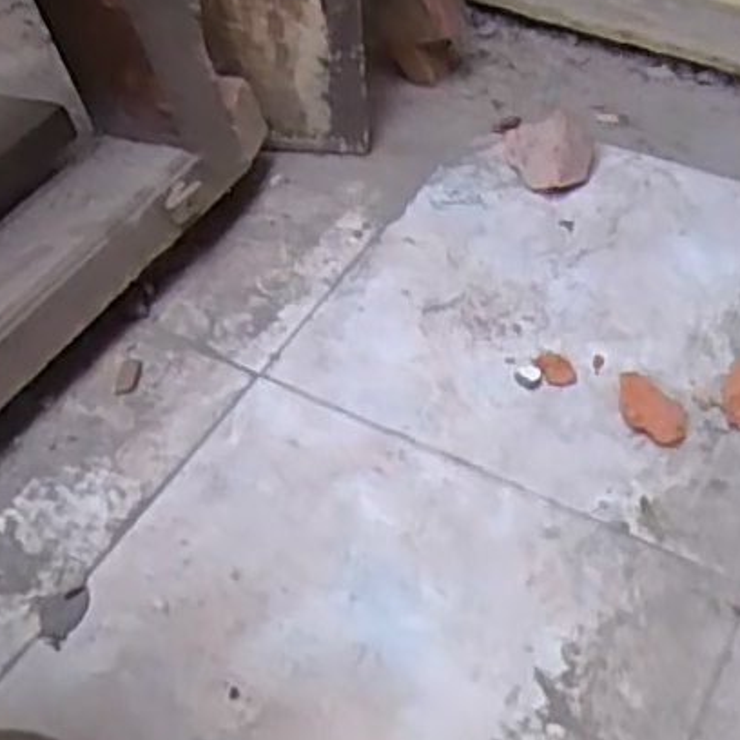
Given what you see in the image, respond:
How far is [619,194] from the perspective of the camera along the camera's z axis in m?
0.995

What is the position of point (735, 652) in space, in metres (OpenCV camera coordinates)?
(0.231, 0.178, 0.719)

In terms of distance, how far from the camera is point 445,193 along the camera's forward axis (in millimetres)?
1025

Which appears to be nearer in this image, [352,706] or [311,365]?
[352,706]

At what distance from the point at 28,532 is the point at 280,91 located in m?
0.468

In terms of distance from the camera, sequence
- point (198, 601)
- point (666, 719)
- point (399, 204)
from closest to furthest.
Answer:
point (666, 719) → point (198, 601) → point (399, 204)

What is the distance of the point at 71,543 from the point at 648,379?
1.460ft

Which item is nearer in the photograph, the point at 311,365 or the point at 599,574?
the point at 599,574

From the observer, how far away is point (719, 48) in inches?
42.77

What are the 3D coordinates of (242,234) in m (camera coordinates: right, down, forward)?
(-0.116, -0.123, 1.011)

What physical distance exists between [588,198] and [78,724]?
601 mm

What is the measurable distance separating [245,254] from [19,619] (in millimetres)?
374

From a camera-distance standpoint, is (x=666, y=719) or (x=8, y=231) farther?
(x=8, y=231)

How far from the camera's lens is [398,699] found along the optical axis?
0.713m

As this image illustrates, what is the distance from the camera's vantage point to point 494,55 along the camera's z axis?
116.8cm

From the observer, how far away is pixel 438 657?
2.392 ft

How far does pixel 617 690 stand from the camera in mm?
707

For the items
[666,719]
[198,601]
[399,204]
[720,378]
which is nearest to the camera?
[666,719]

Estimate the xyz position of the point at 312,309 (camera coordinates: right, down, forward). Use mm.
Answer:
(-49, -52, 950)

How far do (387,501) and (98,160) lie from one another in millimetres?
401

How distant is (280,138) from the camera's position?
1.063 m

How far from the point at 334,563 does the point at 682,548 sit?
0.781 feet

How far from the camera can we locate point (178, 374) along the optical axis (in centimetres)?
90.8
